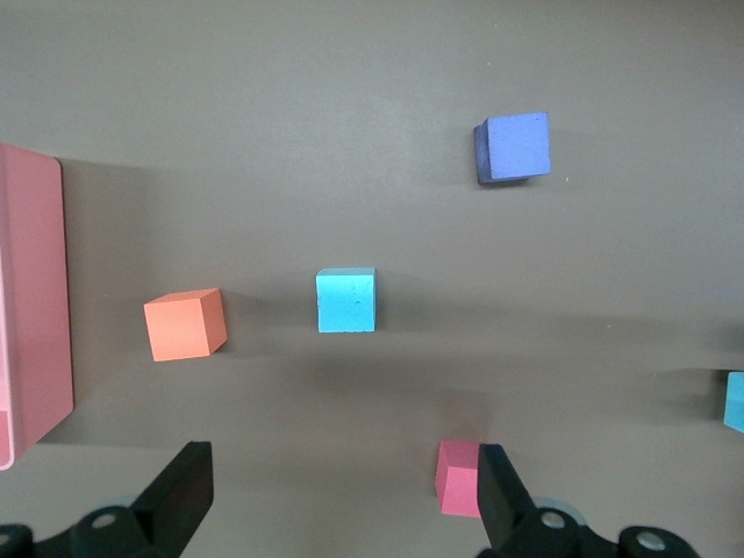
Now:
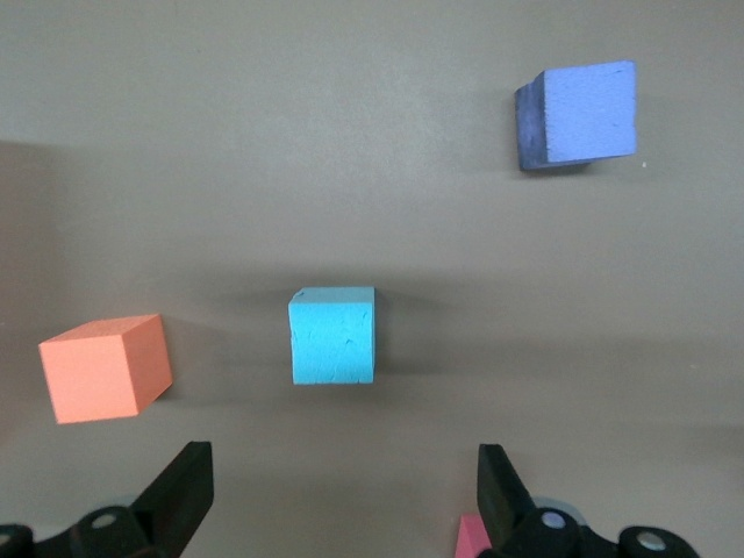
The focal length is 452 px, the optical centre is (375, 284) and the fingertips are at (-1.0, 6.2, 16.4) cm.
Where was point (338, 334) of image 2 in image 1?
[350, 297]
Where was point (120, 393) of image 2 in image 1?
[198, 340]
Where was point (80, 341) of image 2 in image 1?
[171, 302]
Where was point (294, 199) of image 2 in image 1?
[318, 205]
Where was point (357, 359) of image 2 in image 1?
[363, 315]
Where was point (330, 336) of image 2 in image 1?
[345, 298]
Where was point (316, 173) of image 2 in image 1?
[333, 186]
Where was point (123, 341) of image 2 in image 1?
[200, 302]
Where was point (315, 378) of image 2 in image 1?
[334, 328]
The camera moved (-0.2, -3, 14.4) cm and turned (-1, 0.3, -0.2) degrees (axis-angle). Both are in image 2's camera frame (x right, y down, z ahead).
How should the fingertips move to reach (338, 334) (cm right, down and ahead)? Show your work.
Match in image 1: (350, 297)
Lens distortion: small
Corrected for the turn = (350, 297) rotated by (1, -0.3, 0.2) degrees = (348, 289)
Disparity in y = 289 - 334 = -45 px
Pixels from centre = 289 - 284 = 5 px
Depth = (focal length × move down - pixels from centre × move ahead) / disparity = (452 × (-3) - 5 × 14.4) / (-45) = (-1356 - 72) / (-45) = -1428 / (-45) = 31.7 cm
Right of the camera = (x - centre x) × depth / focal length = (338 - 375) × 31.7 / 452 = -2.6 cm
Down from the camera = (y - centre y) × depth / focal length = (334 - 284) × 31.7 / 452 = 3.5 cm
From the fingertips = (right, down, depth) - fingertips = (-2.6, 3.5, 31.7) - (-1.0, 6.2, 16.4) = (-1.6, -2.7, 15.3) cm
Between the fingers? no
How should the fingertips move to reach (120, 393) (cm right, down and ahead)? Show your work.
Match in image 1: (198, 340)
Lens distortion: small
Corrected for the turn = (198, 340) rotated by (1, -0.3, 0.2) degrees = (195, 331)
Disparity in x = 195 - 120 = 75 px
Pixels from centre = 195 - 375 = -180 px
Depth = (focal length × move right - pixels from centre × move ahead) / disparity = (452 × (-0.2) - (-180) × 14.4) / 75 = (-90.4 - (-2592)) / 75 = 2501.6 / 75 = 33.4 cm
Right of the camera ≈ -19.1 cm
Down from the camera ≈ 8.2 cm
From the fingertips = (right, down, depth) - fingertips = (-19.1, 8.2, 33.4) - (-1.0, 6.2, 16.4) = (-18.1, 2.0, 17.0) cm
Between the fingers? no
